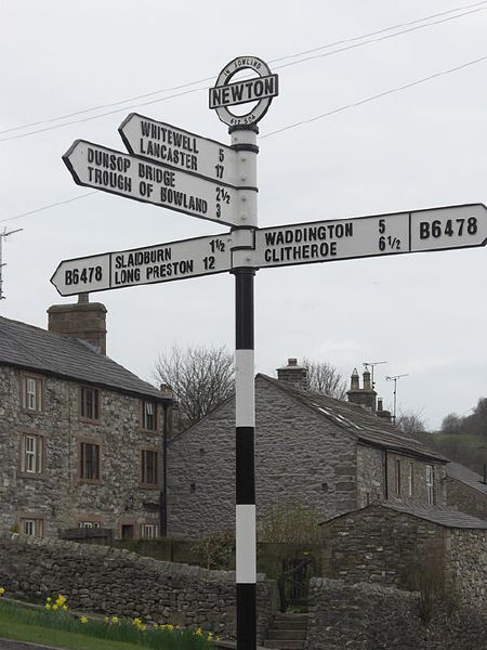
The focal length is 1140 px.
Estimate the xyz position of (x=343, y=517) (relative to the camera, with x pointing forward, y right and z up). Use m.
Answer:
(26.22, 2.31, -4.43)

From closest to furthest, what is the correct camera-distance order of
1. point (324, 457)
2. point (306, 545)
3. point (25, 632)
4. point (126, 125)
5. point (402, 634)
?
point (126, 125) < point (25, 632) < point (402, 634) < point (306, 545) < point (324, 457)

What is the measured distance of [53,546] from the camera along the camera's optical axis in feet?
76.3

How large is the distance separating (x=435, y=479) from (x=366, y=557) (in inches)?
730

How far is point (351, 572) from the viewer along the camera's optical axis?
2600 cm

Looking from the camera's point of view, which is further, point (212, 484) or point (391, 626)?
point (212, 484)

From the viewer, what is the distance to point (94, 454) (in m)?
34.5

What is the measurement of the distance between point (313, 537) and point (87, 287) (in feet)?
75.7

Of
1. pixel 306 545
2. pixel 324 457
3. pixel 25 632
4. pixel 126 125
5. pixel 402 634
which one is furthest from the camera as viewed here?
pixel 324 457

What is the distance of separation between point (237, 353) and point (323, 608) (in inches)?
617

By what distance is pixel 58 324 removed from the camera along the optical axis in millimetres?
40125

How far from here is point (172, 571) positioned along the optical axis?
2311cm

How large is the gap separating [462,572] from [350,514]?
2.84m

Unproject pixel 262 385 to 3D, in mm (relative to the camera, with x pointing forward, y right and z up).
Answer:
(37000, 616, -1955)

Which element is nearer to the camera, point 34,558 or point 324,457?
point 34,558

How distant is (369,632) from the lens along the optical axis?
864 inches

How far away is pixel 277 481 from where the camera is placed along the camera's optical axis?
3612cm

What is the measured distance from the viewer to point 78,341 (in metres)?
39.2

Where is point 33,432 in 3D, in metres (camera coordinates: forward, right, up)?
(31.61, -5.85, -2.99)

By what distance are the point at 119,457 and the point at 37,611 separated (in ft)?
64.3

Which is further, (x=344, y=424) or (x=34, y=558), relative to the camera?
(x=344, y=424)

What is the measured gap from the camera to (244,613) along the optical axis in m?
7.71

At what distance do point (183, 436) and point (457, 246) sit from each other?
31.3m
